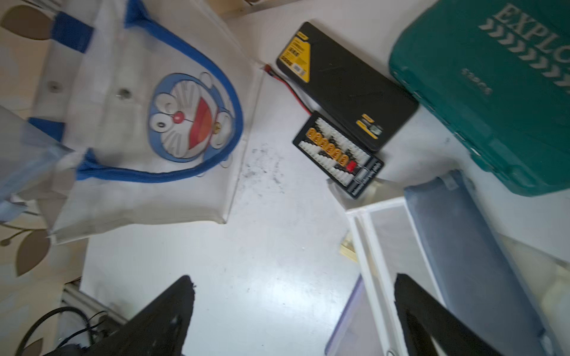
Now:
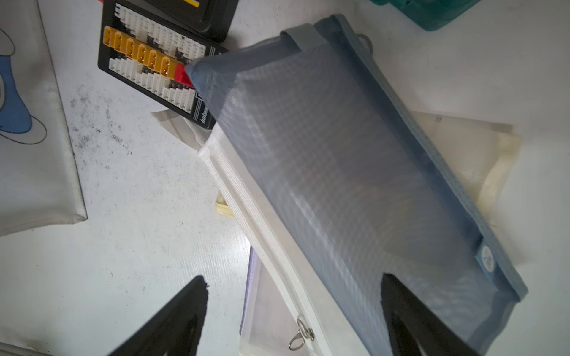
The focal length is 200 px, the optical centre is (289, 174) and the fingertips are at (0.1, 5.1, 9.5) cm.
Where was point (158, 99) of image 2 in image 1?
[326, 172]
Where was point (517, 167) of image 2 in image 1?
out of view
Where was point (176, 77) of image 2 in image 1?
[345, 165]
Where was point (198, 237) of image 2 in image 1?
[313, 264]
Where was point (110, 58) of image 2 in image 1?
[302, 140]
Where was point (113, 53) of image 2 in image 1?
[306, 139]
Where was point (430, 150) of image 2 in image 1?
[510, 261]
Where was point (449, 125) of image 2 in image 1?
[522, 249]
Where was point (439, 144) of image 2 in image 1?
[515, 258]
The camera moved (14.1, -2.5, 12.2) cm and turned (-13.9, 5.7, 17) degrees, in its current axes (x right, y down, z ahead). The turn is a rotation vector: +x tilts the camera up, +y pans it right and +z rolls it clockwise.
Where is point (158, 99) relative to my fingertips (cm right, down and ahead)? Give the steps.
In image 1: (326, 172)
Lens distortion: small
Without the rotation = (326, 172) rotated by (13.9, -5.7, -17) degrees = (297, 115)
Shift in x = 297 - 158 = 139 px
Pixels from centre = 297 - 289 = 8 px
Depth = (focal length * move right - pixels from centre * move ahead) / shift = (200 * 14.1 - 8 * 12.2) / 139 = (2820 - 97.6) / 139 = 2722.4 / 139 = 19.6 cm
Right of the camera ~ -12.9 cm
Down from the camera ~ -6.9 cm
Offset = (right, down, depth) - fingertips = (-12.9, -6.9, 19.6) - (0.1, 5.1, 9.5) = (-13.0, -12.0, 10.1) cm
Between the fingers? no
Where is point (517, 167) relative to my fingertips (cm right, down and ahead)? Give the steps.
In image 1: out of view, so can't triangulate
Depth ~ 14.5 cm
Right of the camera = (x - centre x) * depth / focal length = (517 - 289) * 14.5 / 200 = 16.5 cm
Down from the camera = (y - centre y) * depth / focal length = (167 - 174) * 14.5 / 200 = -0.5 cm
Offset = (right, down, depth) - fingertips = (16.5, -0.5, 14.5) - (0.1, 5.1, 9.5) = (16.4, -5.6, 5.0) cm
Between the fingers? no
